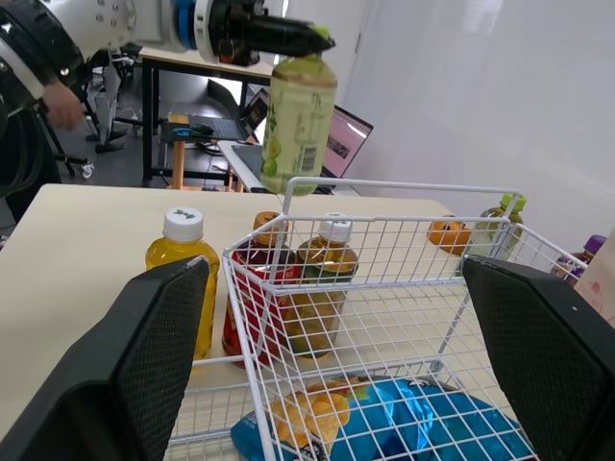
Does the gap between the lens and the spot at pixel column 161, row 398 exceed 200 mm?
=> no
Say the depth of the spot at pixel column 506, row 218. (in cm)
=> Around 27.2 cm.
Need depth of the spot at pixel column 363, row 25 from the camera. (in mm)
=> I'd estimate 1242 mm.
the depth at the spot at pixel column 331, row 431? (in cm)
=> Looks like 21.9 cm.
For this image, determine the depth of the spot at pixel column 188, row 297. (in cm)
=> I'd estimate 8.5 cm.
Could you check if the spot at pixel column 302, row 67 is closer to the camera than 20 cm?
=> no
